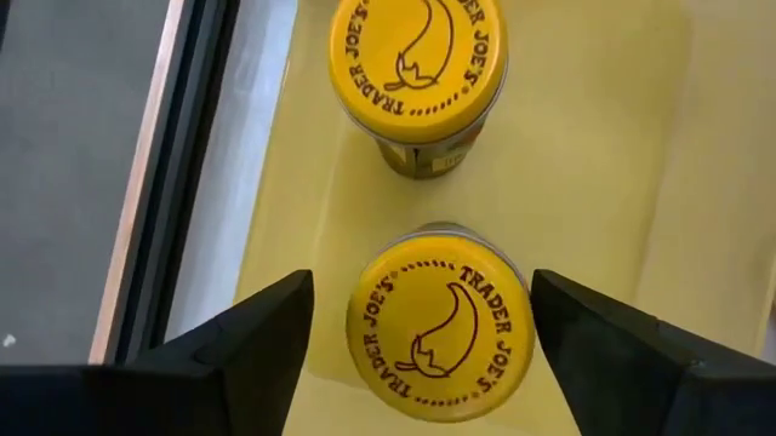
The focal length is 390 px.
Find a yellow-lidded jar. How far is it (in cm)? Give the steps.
Location: (416, 49)
Opposite edges: (335, 89), (500, 89)
Span in pixels = 500 - 335 = 165 px
Real span: about 4.3 cm
Distance = focal length * real span / span in pixels = 390 * 4.3 / 165 = 10.2 cm
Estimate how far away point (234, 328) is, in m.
0.069
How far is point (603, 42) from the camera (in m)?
0.204
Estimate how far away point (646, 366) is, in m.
0.065
